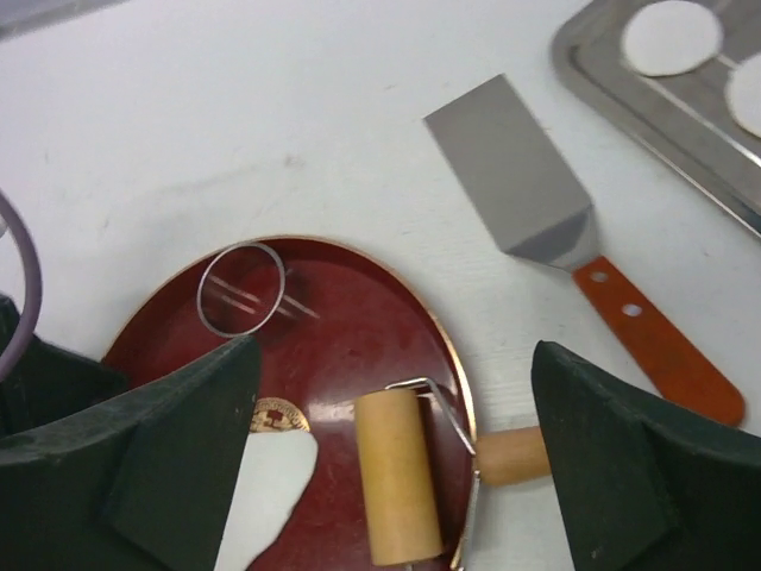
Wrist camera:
Question: If x-coordinates increased from the right edge toward the left edge, would the wooden rolling pin have a lower x-coordinate than the dough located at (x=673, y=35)?
Answer: No

Question: Which direction, left or right, would the wooden rolling pin need to go to end up on the other side of the dough as seen by the camera?
Answer: Right

Question: Cropping away the lower part of the picture bit by bit, which of the dough or the wooden rolling pin is the last to remain?
Answer: The dough

Question: Measuring in pixels up from the bottom edge of the photo, is the dough at a lesser height than the wooden rolling pin?
Answer: No

